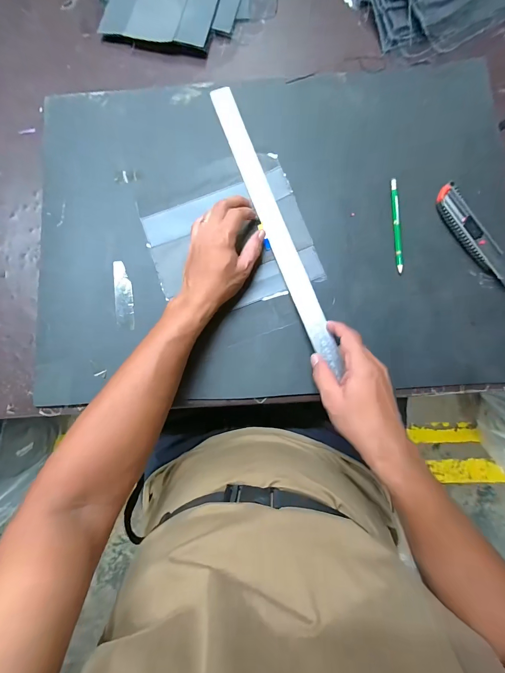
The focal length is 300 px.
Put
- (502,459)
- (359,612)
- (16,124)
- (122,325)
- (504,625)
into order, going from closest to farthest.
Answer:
(359,612)
(504,625)
(122,325)
(16,124)
(502,459)

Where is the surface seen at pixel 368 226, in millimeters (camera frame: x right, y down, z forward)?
(164, -156, 430)

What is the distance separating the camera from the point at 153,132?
0.46 m

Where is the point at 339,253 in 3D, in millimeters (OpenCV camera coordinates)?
(125, -120, 436)

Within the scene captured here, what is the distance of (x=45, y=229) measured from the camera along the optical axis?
0.45 m

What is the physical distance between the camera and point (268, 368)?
413 millimetres

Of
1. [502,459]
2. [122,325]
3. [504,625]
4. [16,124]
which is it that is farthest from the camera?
[502,459]

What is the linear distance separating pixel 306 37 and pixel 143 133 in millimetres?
303

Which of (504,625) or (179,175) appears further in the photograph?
(179,175)

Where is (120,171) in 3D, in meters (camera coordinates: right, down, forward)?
(-0.200, -0.249, 0.457)

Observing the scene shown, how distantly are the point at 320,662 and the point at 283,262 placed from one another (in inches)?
15.18

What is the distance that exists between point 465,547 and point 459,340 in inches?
9.48

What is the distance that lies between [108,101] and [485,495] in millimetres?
1568

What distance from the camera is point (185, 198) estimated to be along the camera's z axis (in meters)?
0.45

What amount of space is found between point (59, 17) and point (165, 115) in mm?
259

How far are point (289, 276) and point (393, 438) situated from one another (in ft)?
0.76

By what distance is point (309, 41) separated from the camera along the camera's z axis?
1.581 ft

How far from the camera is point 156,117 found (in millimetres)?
461

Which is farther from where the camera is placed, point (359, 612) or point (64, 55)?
point (64, 55)

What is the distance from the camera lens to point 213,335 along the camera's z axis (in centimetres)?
42.4

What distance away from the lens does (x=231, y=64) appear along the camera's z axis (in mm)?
480

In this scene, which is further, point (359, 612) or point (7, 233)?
point (7, 233)

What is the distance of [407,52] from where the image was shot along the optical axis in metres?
0.47
